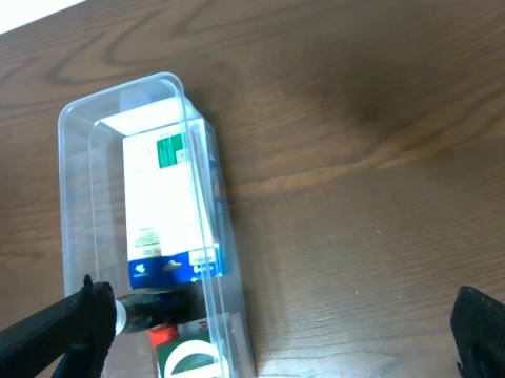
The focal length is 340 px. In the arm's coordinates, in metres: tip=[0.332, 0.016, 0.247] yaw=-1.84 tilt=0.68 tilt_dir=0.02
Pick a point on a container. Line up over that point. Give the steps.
Container: pixel (93, 134)
Going straight down, the gripper lands at: (341, 277)
Gap right in the picture ≈ -0.249 m
Gap up in the picture ≈ 0.142 m
Picture right, in the arm's axes = (cos(yaw), sin(yaw)) = (cos(-1.84), sin(-1.84)) = (-0.266, -0.964)
Picture up, in the arm's axes = (-sin(yaw), cos(yaw)) = (0.964, -0.266)
Move = gap right * picture right + gap up * picture up = -0.249 * (-0.266, -0.964) + 0.142 * (0.964, -0.266) = (0.203, 0.202) m
New position = tip + move = (0.332, 0.016) + (0.203, 0.202) = (0.535, 0.218) m
Distance to move = sqrt(0.203^2 + 0.202^2) = 0.286 m
Already lined up (within 0.02 m)? 0.286 >= 0.02, so no
